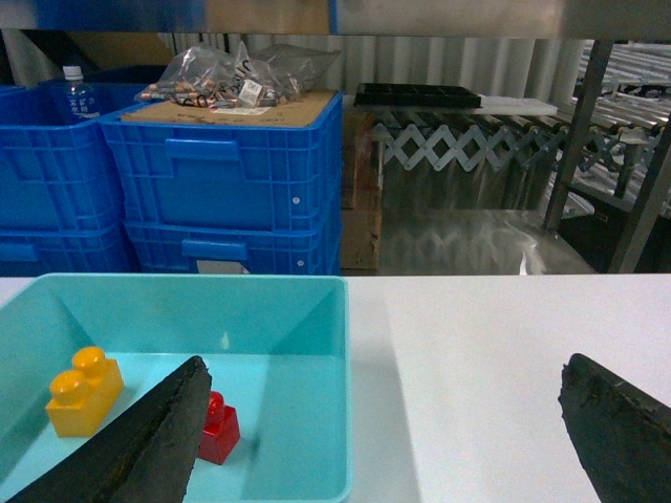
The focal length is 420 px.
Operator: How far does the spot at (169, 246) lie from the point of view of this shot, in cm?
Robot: Looks like 67.9 centimetres.
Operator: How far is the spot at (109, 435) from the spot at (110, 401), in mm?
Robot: About 380 millimetres.
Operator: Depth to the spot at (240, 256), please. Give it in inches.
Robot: The camera is 25.9 inches from the spot at (240, 256).
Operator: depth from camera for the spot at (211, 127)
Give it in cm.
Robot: Roughly 58.0 centimetres.
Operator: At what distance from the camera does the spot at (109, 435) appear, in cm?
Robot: 7.4 centimetres from the camera.
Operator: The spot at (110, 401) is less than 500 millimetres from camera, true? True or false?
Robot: true
